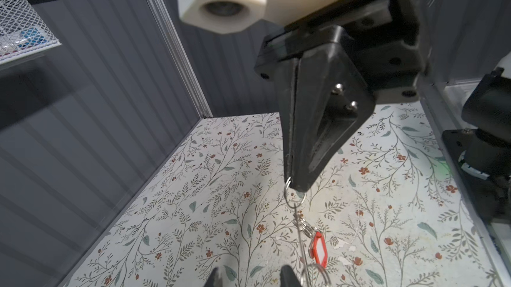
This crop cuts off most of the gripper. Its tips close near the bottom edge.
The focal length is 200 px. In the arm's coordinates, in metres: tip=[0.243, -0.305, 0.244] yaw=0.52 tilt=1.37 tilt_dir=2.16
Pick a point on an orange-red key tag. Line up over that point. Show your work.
Orange-red key tag: at (318, 249)
Where the gripper would land: below the image
Gap right in the image ≈ 0.046 m
Gap up in the image ≈ 0.127 m
Image right, in the arm's axes = (cos(yaw), sin(yaw)) = (cos(0.52), sin(0.52)) = (0.868, 0.497)
Image up, in the arm's axes = (-sin(yaw), cos(yaw)) = (-0.497, 0.868)
Move = gap right × image right + gap up × image up = 0.046 × (0.868, 0.497) + 0.127 × (-0.497, 0.868) = (-0.023, 0.133) m
Target = tip + move = (0.243, -0.305) + (-0.023, 0.133) = (0.220, -0.172) m
Length of the move = √((-0.023)² + 0.133²) = 0.135 m
Lined up to begin with (within 0.02 m)? 0.135 ≥ 0.02, so no
